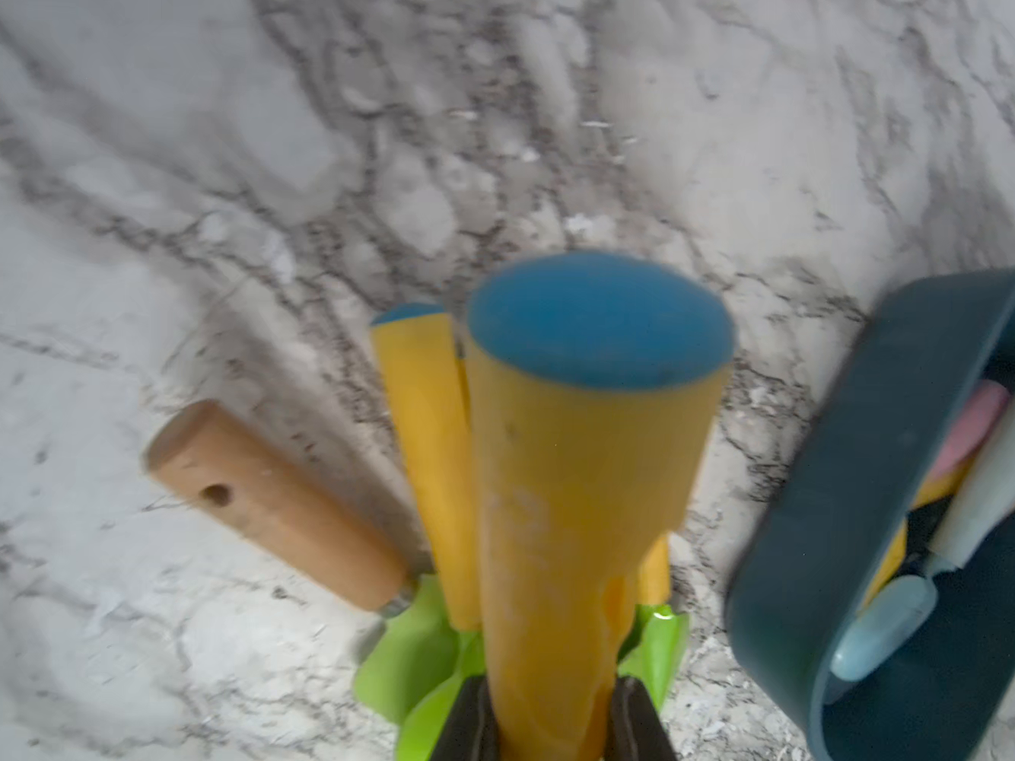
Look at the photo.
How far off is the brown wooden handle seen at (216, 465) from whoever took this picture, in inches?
5.0 in
